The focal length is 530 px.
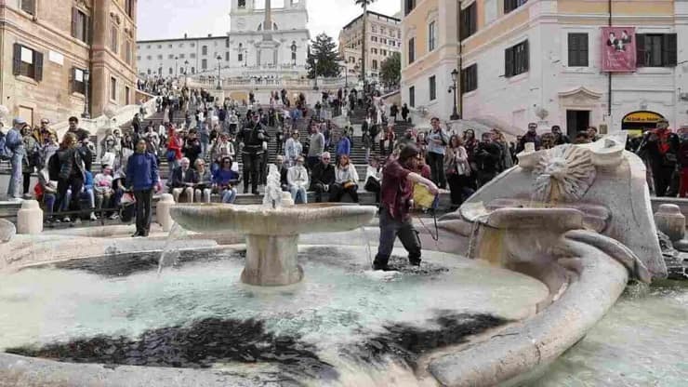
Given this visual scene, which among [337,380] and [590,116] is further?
[590,116]

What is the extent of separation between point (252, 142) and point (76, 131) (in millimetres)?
4001

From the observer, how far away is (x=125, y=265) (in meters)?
6.23

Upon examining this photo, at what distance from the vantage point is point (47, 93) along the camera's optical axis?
28.3 meters

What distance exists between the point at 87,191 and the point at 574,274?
9917 millimetres

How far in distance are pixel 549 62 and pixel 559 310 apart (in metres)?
22.0

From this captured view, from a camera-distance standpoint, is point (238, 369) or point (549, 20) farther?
point (549, 20)

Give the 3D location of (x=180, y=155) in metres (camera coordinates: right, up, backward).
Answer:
(-4.36, 1.01, -14.11)

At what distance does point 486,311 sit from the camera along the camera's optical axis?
4121 mm

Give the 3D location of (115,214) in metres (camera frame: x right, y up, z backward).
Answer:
(-4.95, -0.45, -11.45)

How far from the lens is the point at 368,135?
2056cm

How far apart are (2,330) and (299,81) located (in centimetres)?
6312

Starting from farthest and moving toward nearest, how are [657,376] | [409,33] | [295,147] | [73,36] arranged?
[409,33]
[73,36]
[295,147]
[657,376]

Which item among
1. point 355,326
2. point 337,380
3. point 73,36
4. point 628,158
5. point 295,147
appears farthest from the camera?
point 73,36

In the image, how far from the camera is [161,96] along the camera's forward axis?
135ft

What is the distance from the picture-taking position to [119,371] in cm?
218

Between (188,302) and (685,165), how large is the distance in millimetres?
9705

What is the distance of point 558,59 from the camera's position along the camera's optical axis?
22.9 metres

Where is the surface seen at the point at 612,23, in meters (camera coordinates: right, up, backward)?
(11.74, 7.43, -23.09)

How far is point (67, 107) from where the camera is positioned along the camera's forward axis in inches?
1190

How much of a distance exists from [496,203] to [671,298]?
8.31ft

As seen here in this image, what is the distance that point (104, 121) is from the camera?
26.8 m
